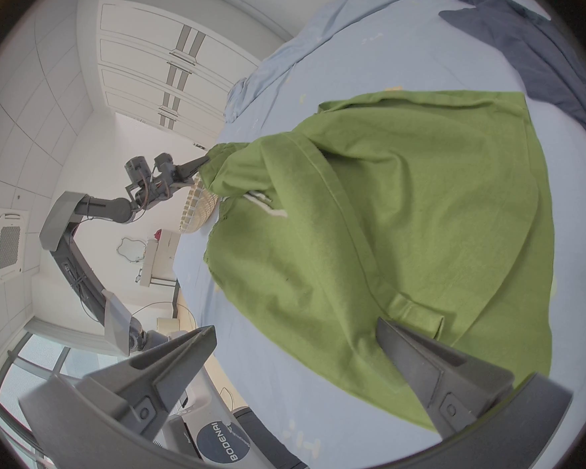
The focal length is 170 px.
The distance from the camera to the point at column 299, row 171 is 5.2 inches.
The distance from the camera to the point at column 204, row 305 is 14.3 inches.
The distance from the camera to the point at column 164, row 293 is 105.7 inches.
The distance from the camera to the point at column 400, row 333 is 2.7 inches.
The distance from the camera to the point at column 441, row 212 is 3.5 inches.
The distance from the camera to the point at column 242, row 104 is 29.7 inches.
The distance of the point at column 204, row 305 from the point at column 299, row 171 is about 15.1 inches.
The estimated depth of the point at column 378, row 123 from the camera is 4.8 inches.
